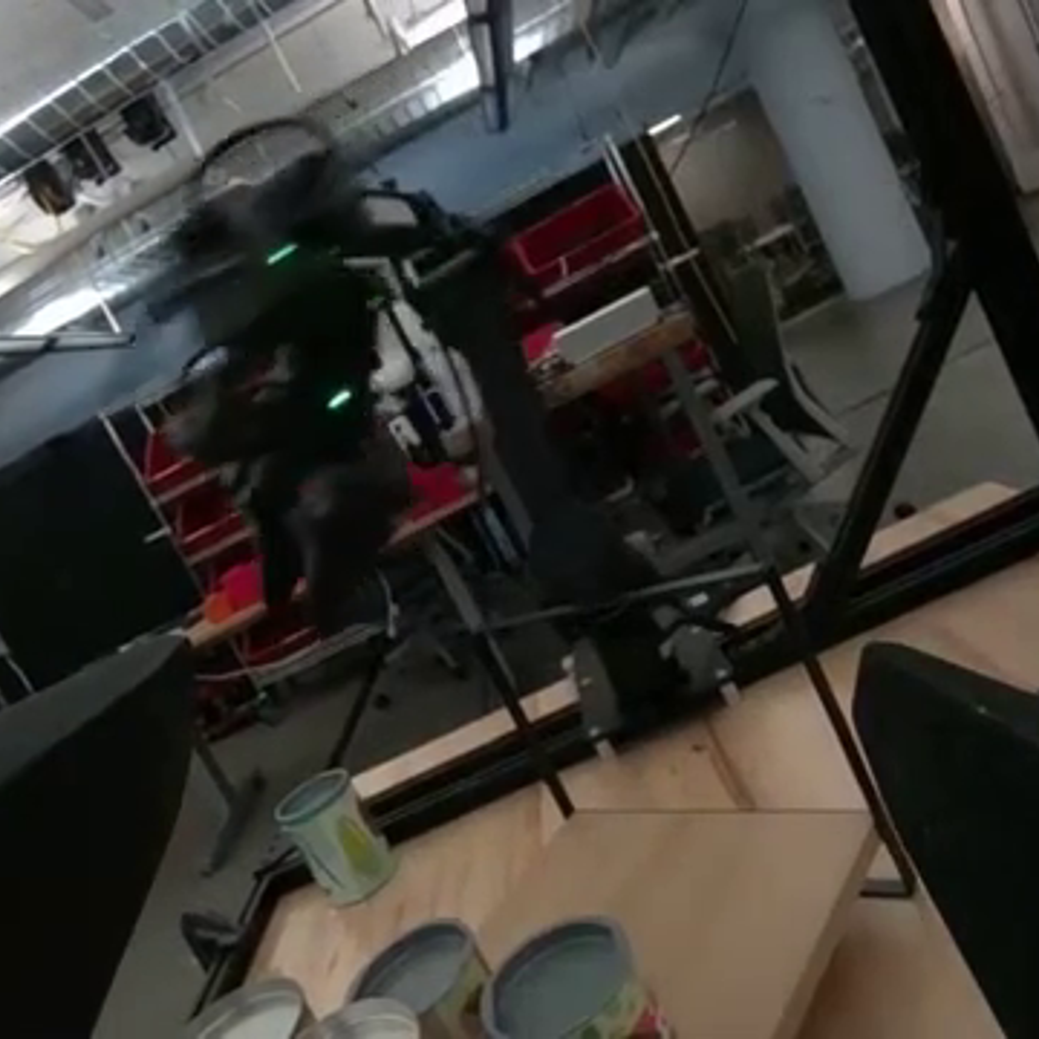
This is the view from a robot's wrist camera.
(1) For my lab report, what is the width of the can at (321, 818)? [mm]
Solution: 58mm.
